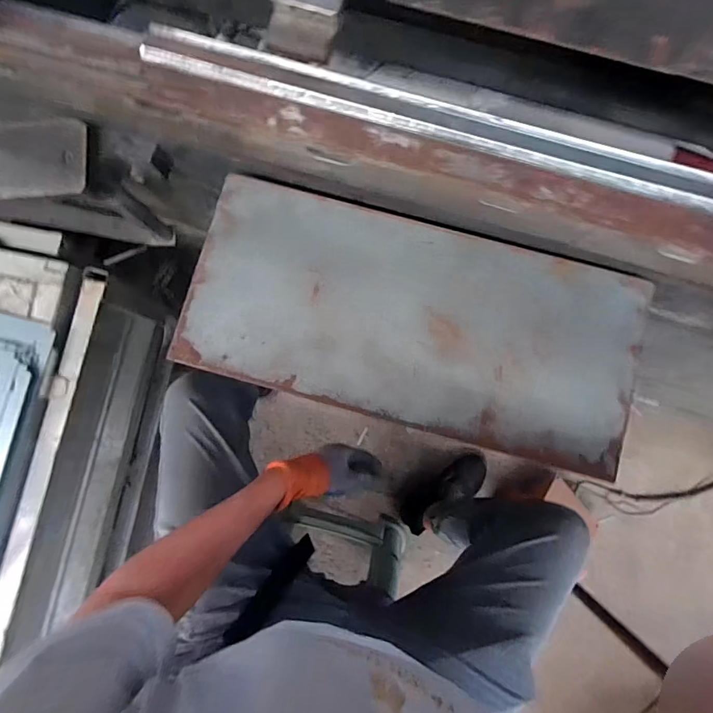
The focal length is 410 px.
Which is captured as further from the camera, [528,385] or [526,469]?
[526,469]

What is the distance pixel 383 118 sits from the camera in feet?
1.241

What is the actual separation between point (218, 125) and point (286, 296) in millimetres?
206

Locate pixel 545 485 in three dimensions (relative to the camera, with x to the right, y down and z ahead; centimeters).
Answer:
(51.9, 35.4, 111.9)

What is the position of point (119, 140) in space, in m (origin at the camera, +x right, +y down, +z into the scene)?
(-0.314, -0.287, 0.542)

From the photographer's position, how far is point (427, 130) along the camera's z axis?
14.78 inches

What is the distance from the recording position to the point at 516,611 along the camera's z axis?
59.9 cm

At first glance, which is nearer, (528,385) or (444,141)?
(444,141)

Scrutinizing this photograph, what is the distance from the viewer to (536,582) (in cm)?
61.3

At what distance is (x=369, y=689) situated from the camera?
0.275 m

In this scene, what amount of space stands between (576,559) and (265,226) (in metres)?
0.677

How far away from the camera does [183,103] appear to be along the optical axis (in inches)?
17.27

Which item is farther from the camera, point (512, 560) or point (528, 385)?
point (512, 560)

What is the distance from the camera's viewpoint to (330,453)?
1.966ft

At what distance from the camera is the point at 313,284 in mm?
512

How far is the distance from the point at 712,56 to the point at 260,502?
581 millimetres

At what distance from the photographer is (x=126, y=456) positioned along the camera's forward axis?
93.7 cm

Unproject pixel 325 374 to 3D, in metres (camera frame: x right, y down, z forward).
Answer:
(-0.038, 0.022, 0.498)

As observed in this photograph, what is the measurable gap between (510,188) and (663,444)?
119.7cm

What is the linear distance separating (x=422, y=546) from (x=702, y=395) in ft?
3.012

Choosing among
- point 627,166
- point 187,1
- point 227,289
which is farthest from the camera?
point 187,1

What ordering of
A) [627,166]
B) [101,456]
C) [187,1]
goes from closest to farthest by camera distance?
[627,166], [187,1], [101,456]

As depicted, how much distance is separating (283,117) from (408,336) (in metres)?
0.269
